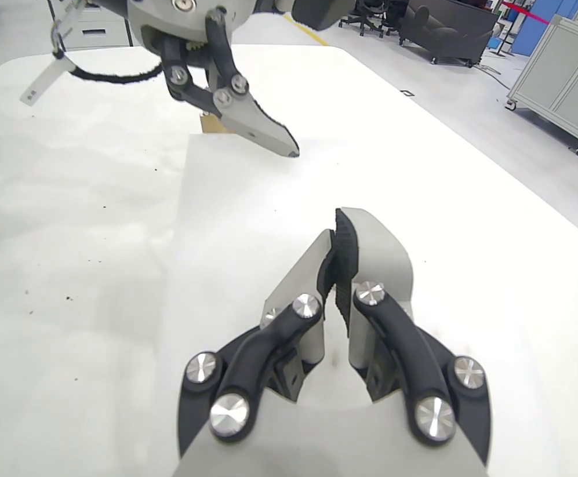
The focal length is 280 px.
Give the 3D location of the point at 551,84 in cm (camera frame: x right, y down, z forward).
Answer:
(213.8, -125.9, 187.6)

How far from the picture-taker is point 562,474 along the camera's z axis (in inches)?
5.06

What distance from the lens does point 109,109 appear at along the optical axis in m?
0.354

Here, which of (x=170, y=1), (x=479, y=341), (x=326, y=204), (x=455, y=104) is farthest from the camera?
(x=455, y=104)

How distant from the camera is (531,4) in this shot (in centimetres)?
336.3

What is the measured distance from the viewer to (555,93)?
6.120 feet

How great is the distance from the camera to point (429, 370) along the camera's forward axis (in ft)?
0.208

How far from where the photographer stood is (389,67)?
8.434 ft

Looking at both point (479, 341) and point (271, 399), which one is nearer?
point (271, 399)

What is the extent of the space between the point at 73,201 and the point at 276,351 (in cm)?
25.9

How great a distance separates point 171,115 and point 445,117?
2.249 meters

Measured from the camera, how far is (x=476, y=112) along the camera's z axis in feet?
6.893

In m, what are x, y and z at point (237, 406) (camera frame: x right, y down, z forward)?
(-0.011, 0.037, 0.062)

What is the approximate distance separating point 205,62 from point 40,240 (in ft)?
0.616

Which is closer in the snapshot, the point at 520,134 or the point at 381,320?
the point at 381,320

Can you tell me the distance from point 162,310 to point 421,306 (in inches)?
7.13

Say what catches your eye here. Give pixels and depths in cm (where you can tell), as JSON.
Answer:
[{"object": "thin sheet", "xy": [225, 215], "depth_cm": 24.7}, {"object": "lock", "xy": [210, 123]}]

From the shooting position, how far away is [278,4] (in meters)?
0.177
